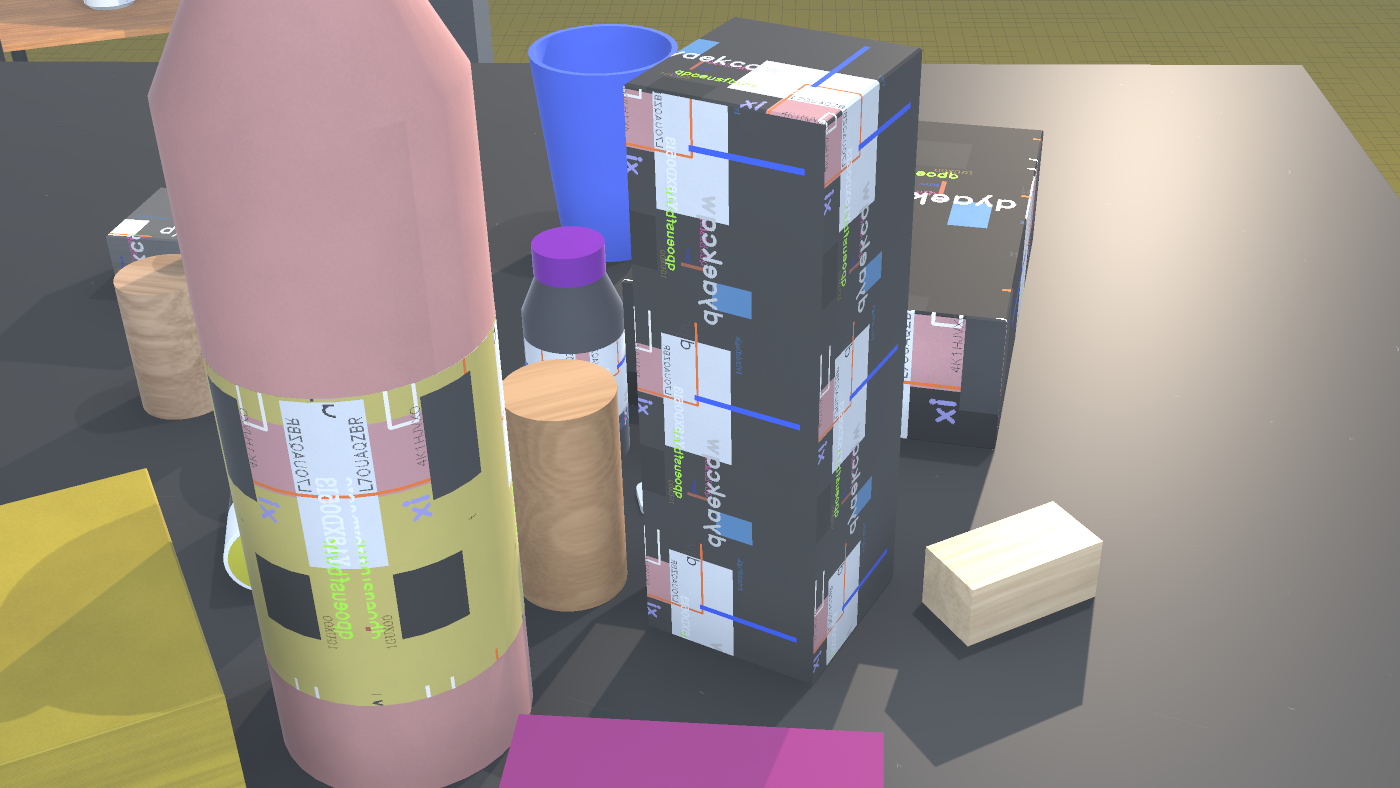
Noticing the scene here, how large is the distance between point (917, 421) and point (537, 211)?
1.003 feet

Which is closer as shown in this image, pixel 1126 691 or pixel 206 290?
pixel 206 290

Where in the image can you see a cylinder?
(163, 337)

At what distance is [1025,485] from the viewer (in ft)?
2.21

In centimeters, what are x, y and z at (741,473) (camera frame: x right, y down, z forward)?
(1.4, 2.7, 54.0)

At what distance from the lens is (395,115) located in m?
0.42

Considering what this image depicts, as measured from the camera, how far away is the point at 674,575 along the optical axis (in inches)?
22.86

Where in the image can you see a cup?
(592, 120)

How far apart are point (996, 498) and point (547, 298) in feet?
0.67

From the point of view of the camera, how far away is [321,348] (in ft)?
1.44

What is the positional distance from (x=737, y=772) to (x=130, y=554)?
0.653 feet

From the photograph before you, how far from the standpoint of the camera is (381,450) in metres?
0.46

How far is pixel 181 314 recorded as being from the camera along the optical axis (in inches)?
27.80

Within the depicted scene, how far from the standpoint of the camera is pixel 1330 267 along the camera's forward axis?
835 millimetres

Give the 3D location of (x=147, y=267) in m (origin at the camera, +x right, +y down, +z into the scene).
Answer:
(-0.248, -0.057, 0.720)

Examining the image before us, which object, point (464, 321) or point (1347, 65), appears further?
point (1347, 65)

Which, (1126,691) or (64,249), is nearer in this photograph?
(1126,691)

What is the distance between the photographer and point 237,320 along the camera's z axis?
17.38 inches

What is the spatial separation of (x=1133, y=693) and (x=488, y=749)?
226 mm
